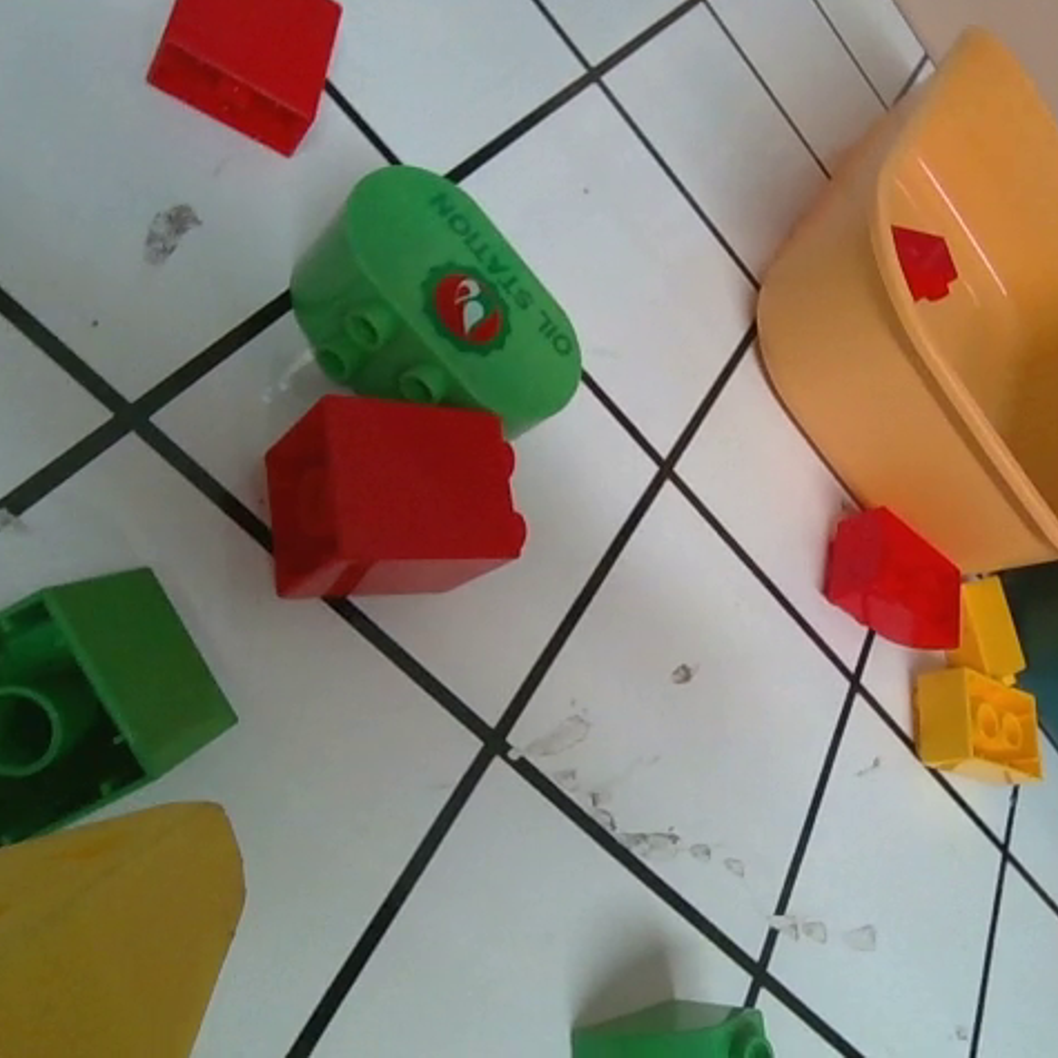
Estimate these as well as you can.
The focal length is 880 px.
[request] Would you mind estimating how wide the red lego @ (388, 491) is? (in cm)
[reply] 4.7 cm.
